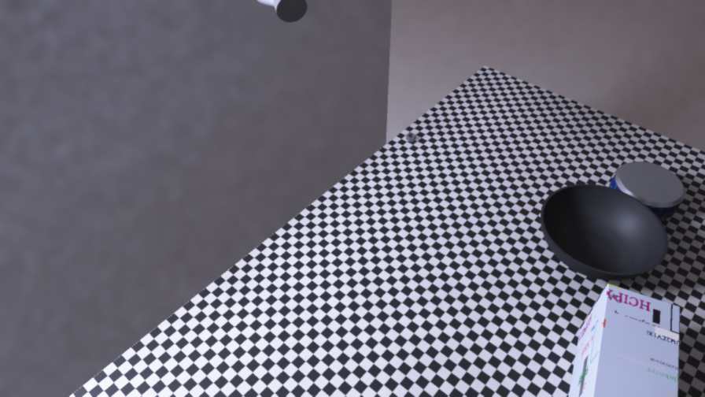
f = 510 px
3D distance between point (x=335, y=372) and the can at (x=651, y=187): 18 inches
3D distance between point (x=625, y=100) and the bowl at (x=603, y=231): 73 inches
3D distance between point (x=392, y=89) and point (x=700, y=131): 50 inches
3D distance between point (x=652, y=176) and point (x=581, y=341): 11 inches
depth at the can at (x=651, y=187): 26 inches
point (x=335, y=372) vs the bowl at (x=603, y=231) nearer: Point (x=335, y=372)
